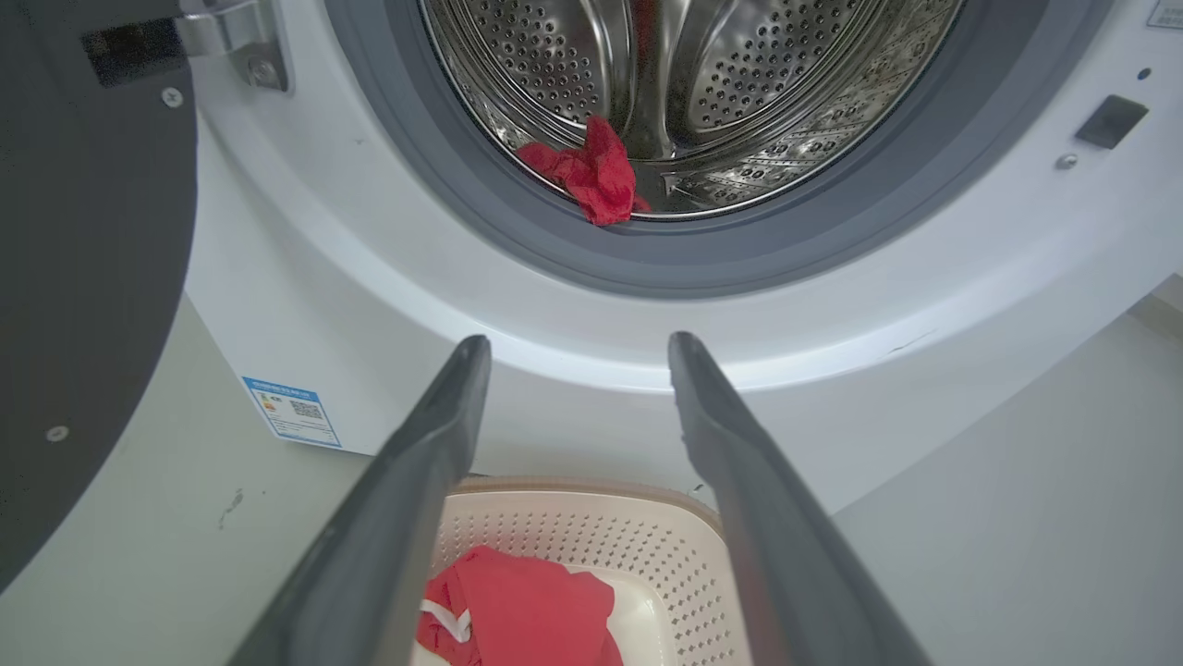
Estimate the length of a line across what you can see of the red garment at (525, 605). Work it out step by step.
Physical span: about 15.0 cm
Endpoints: (439, 605), (613, 605)
Apparent span = 613 - 439 = 174 px
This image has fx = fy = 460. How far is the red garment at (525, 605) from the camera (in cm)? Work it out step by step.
Depth = focal length * physical span / apparent span = 460 * 15.0 / 174 = 39.7 cm
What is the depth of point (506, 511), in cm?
39.6
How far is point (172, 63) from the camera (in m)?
0.179
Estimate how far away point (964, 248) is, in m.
0.262
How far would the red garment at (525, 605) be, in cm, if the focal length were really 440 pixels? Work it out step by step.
Depth = focal length * physical span / apparent span = 440 * 15.0 / 174 = 37.9 cm
